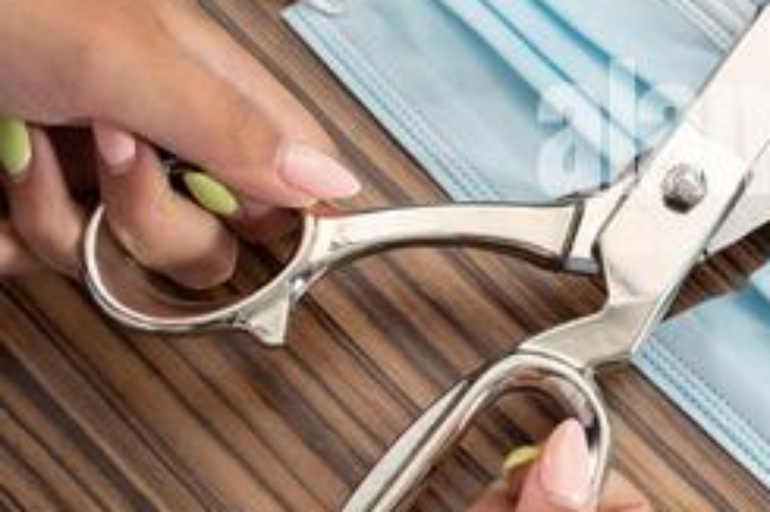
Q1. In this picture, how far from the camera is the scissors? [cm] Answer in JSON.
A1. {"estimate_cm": 69.2}

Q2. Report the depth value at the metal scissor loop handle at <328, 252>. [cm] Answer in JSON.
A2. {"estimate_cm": 66.6}

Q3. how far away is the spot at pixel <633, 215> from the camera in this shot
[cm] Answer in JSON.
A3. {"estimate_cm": 68.8}

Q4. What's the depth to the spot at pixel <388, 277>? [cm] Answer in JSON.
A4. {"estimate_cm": 72.9}

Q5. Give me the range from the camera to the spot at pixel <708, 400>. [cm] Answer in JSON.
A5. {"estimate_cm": 72.6}

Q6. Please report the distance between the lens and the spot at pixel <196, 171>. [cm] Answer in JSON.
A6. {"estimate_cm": 67.1}

